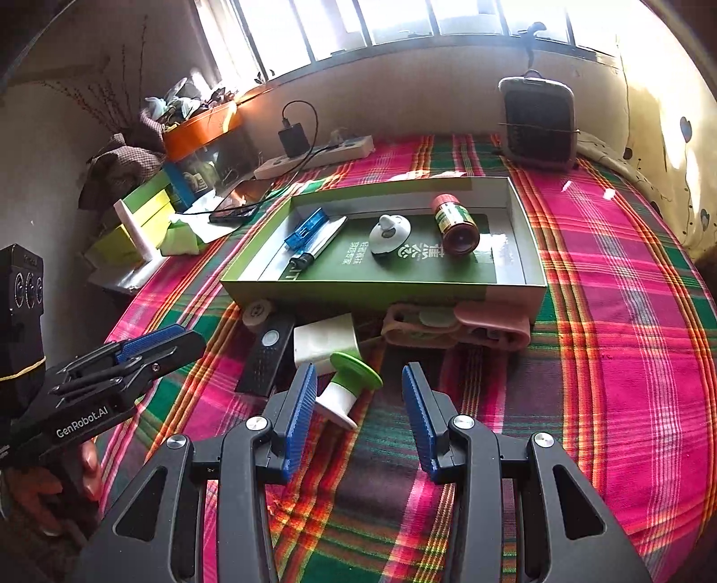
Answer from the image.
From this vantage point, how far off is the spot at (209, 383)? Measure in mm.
Around 190 millimetres.
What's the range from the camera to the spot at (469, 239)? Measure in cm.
That's 19.7 centimetres.
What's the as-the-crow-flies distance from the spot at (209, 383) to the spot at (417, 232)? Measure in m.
Around 0.224 metres, point to point.
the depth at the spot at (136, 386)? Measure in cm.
10.1 centimetres, roughly.
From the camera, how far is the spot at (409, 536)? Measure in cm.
Maybe 9.4 centimetres.
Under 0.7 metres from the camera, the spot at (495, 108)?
yes
